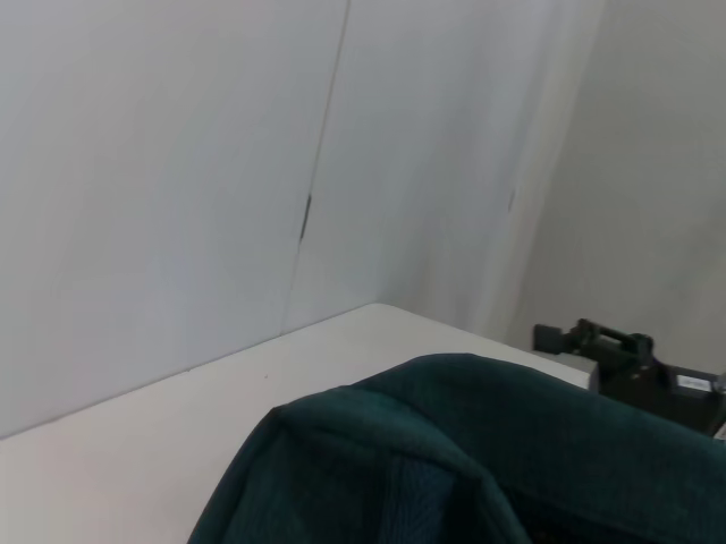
Of the spot at [294, 162] and the spot at [221, 116], the camera is farther from the spot at [294, 162].
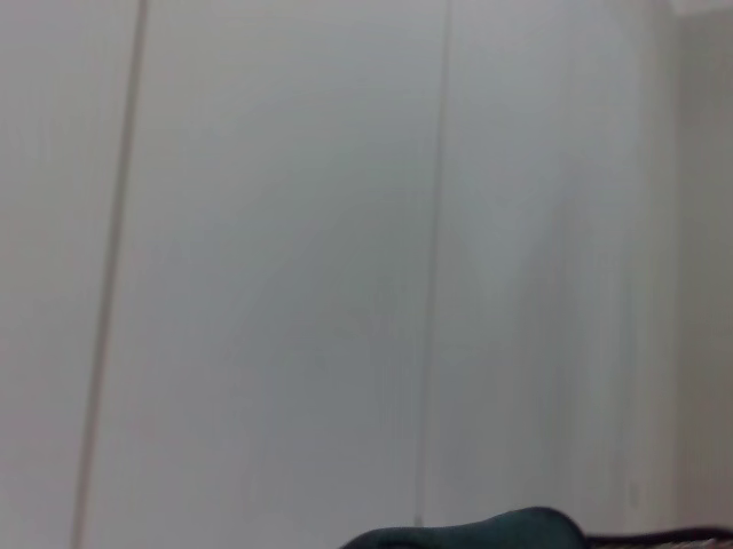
Of the spot at [128, 244] and the spot at [675, 180], the camera is farther from the spot at [675, 180].
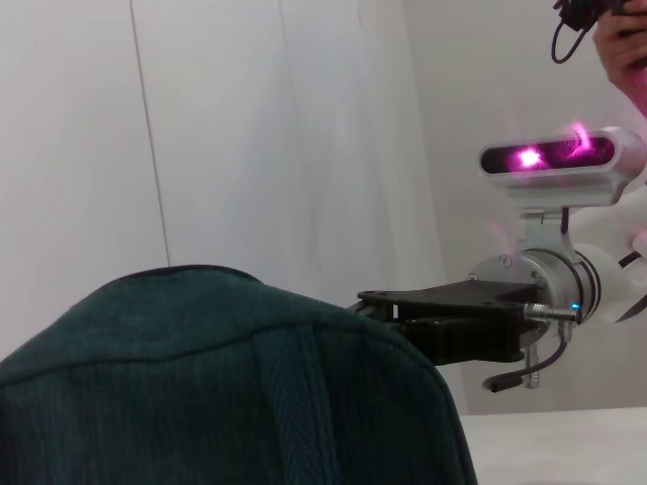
Of the spot at [578, 110] and the spot at [596, 437], the camera is farther from the spot at [578, 110].
